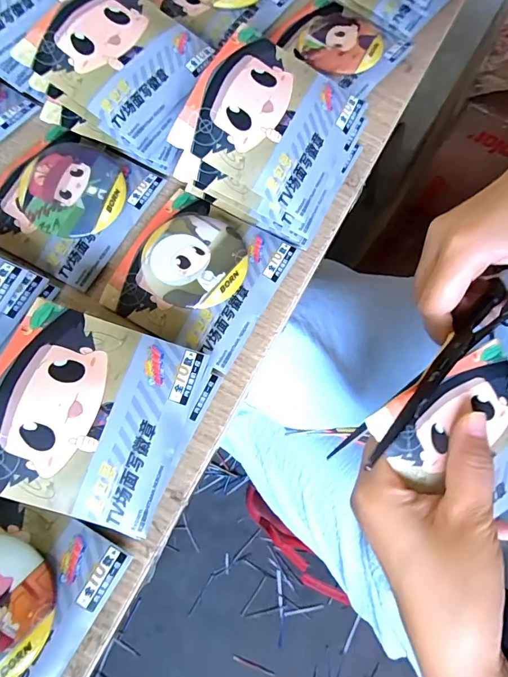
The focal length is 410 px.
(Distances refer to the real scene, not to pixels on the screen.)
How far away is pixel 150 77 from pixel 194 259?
4.20 inches

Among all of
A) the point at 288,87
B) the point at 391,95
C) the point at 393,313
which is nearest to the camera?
the point at 288,87

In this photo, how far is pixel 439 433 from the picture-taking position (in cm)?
20.0

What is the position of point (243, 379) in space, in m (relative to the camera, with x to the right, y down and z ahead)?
(-0.006, 0.022, 0.216)

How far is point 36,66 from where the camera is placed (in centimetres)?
21.8

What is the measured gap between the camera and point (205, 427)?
0.208 meters

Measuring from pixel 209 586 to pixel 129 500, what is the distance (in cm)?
76.4

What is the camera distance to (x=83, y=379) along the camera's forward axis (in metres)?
0.176

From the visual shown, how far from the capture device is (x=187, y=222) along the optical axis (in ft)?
0.745

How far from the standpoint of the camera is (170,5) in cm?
28.5

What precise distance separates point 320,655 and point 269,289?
0.882m

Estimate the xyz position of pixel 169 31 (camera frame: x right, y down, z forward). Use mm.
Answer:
(-49, -179, 237)

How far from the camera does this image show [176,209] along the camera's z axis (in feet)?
0.781

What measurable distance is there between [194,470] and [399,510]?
9.8 cm

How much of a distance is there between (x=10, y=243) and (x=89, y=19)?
131mm

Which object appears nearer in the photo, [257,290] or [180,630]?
[257,290]

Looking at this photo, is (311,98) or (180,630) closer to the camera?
(311,98)

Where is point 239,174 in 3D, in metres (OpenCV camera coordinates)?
(-0.008, -0.085, 0.211)

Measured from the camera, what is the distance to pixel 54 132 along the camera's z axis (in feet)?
0.802

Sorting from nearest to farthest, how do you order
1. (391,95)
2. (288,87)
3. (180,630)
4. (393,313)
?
(288,87) → (391,95) → (393,313) → (180,630)

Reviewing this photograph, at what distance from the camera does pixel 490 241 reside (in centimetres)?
21.0

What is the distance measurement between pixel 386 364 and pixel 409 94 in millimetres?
191

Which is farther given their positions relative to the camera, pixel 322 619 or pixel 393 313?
pixel 322 619
